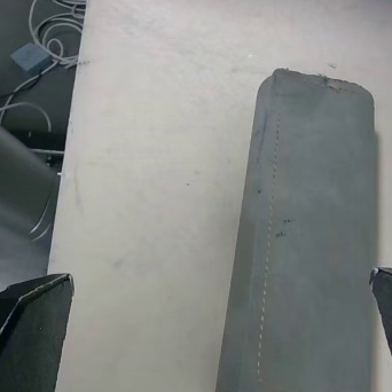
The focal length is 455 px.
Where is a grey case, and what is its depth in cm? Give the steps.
Pixel: (307, 247)
Opposite edges: (237, 234), (378, 254)
Size in the image = √((378 − 237)² + (254 − 234)²) = 142 px
True size ≈ 6.1 cm
Distance = focal length × true size ÷ size in the image = 455 × 6.1 ÷ 142 = 19.5 cm
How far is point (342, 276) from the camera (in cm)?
18.8
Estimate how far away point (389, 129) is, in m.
0.245
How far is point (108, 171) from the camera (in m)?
0.222
